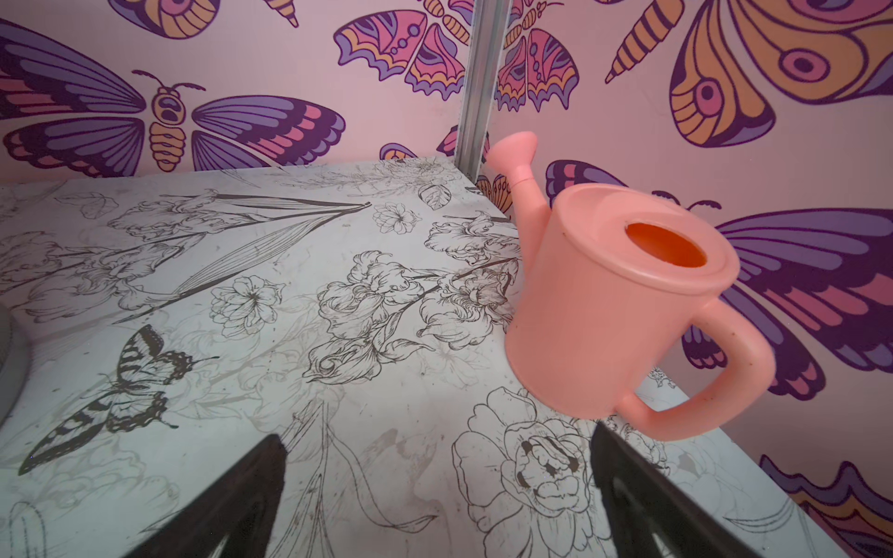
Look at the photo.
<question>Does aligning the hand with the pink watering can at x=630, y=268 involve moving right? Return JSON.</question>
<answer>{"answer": true}</answer>
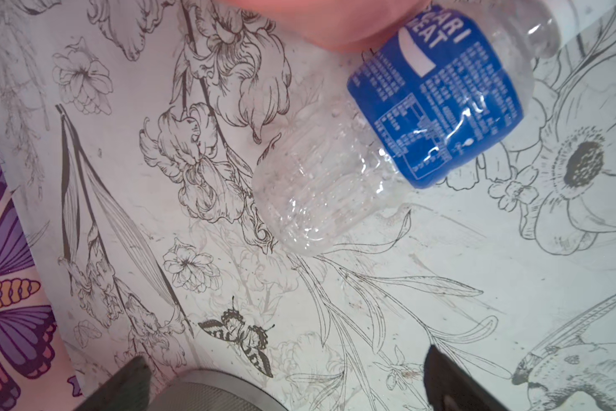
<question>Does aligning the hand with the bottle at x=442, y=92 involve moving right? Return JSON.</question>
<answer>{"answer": true}</answer>
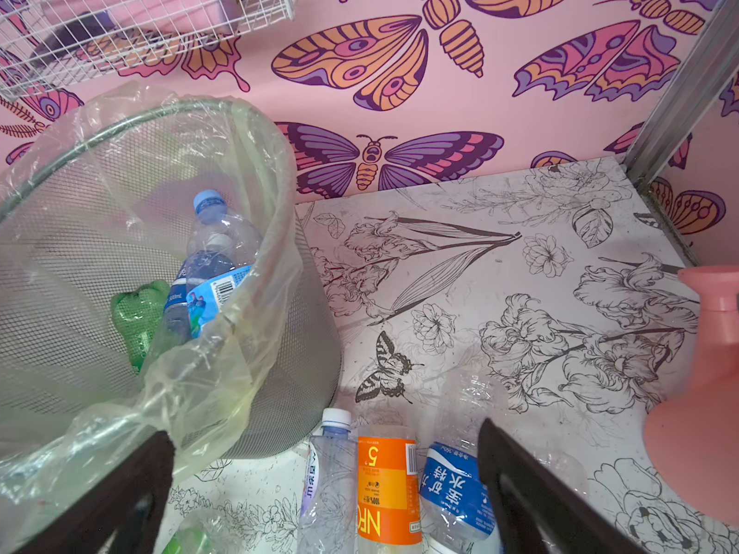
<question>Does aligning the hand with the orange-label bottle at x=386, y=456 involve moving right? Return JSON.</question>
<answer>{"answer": true}</answer>
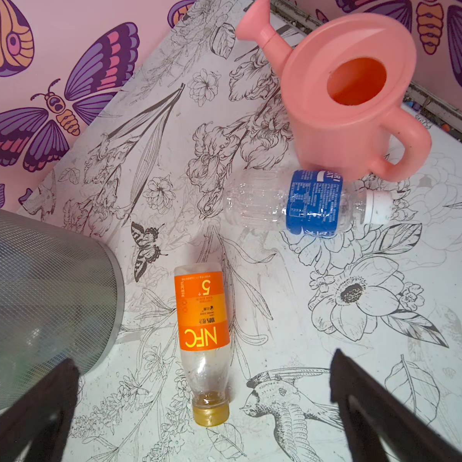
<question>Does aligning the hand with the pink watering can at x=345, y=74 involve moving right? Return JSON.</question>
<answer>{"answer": true}</answer>
